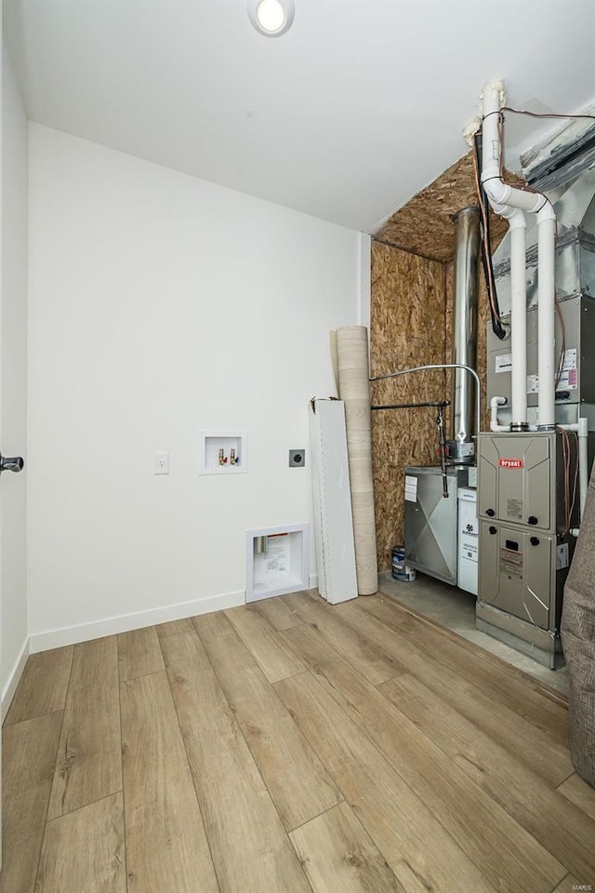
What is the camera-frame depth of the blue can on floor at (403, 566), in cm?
285.5
